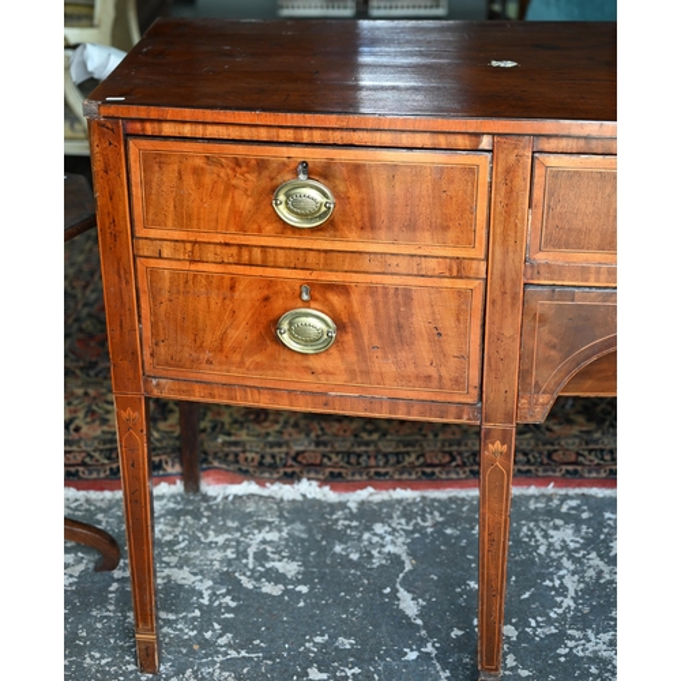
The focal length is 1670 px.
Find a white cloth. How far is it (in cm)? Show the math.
Pixel: (94, 61)
Opposite edges: (70, 70), (124, 52)
Span in pixels = √((124 − 70)² + (70 − 52)²) = 57 px
Actual span ≈ 12.5 cm
Distance from the camera = focal length × actual span / span in pixels = 1670 × 12.5 / 57 = 366.2 cm
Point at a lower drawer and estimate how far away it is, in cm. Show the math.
Pixel: (318, 333)
Opposite edges: (143, 316), (478, 346)
Span in pixels = √((478 − 143)² + (346 − 316)²) = 336 px
Actual span ≈ 46.8 cm
Distance from the camera = focal length × actual span / span in pixels = 1670 × 46.8 / 336 = 232.6 cm
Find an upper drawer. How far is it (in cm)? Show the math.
Pixel: (350, 180)
Opposite edges: (132, 185), (486, 207)
Span in pixels = √((486 − 132)² + (207 − 185)²) = 355 px
Actual span ≈ 47.6 cm
Distance from the camera = focal length × actual span / span in pixels = 1670 × 47.6 / 355 = 223.9 cm
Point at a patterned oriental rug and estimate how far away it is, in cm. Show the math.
Pixel: (301, 435)
Opposite edges: (64, 386), (612, 476)
Span in pixels = √((612 − 64)² + (476 − 386)²) = 555 px
Actual span ≈ 104.3 cm
Distance from the camera = focal length × actual span / span in pixels = 1670 × 104.3 / 555 = 313.8 cm
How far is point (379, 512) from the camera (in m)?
2.94
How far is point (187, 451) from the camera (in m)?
2.98
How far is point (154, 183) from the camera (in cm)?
227.4
